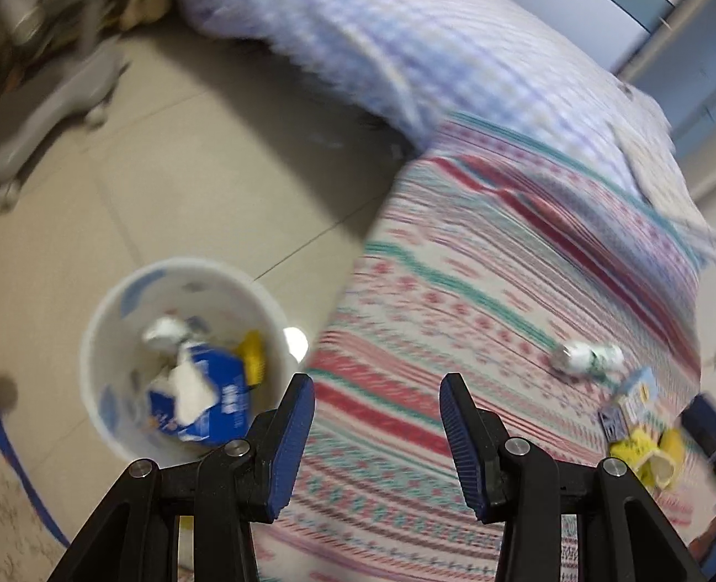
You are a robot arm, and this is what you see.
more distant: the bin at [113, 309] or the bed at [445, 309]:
bed
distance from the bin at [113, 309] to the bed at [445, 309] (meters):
0.27
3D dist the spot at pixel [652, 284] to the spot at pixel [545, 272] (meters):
0.17
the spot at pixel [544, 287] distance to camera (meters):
0.32
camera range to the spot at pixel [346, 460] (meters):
0.21
